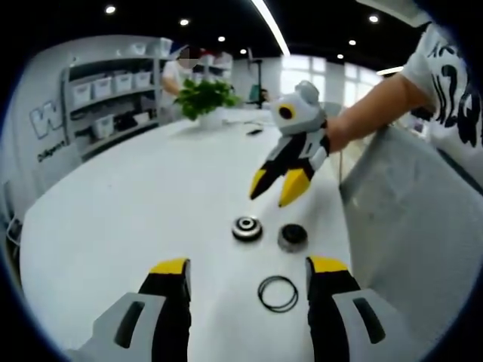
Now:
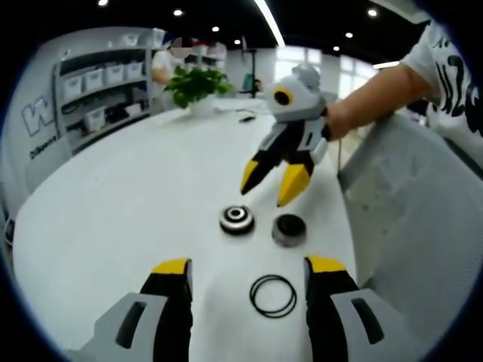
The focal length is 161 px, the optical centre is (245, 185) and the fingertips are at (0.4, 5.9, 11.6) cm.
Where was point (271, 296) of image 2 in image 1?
[276, 293]
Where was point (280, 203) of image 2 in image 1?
[281, 203]
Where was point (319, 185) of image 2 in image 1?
[322, 196]
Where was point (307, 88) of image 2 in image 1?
[308, 103]
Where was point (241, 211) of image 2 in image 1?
[250, 221]
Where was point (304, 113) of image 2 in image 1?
[305, 126]
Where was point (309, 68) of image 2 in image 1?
[309, 85]
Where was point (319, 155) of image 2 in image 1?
[318, 162]
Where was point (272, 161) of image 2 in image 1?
[278, 170]
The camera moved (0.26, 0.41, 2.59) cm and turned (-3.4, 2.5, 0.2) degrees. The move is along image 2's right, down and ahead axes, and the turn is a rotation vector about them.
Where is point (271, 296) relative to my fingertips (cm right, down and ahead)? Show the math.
Match in image 1: (276, 293)
Lens distortion: too large to triangulate
Depth by eye ≈ 12.8 cm
Right of the camera ≈ 2.5 cm
Down from the camera ≈ 10.8 cm
From the fingertips = (right, down, depth) - fingertips = (2.5, 10.8, 12.8) - (0.4, 5.9, 11.6) = (2.1, 4.9, 1.2) cm
Would closing now pinch that exact spot? no
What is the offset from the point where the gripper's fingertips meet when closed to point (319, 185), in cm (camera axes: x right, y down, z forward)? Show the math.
Match in image 1: (322, 196)
Lens distortion: small
Corrected for the turn = (322, 196) rotated by (3.4, -2.5, -0.2) degrees = (313, 186)
Disparity in x = 313 - 319 = -6 px, too small to triangulate
Depth by eye ≈ 28.1 cm
Right of the camera ≈ 14.0 cm
Down from the camera ≈ 0.1 cm
From the fingertips = (right, down, depth) - fingertips = (14.0, 0.1, 28.1) - (0.4, 5.9, 11.6) = (13.6, -5.8, 16.5) cm
Would closing now pinch that exact spot? no
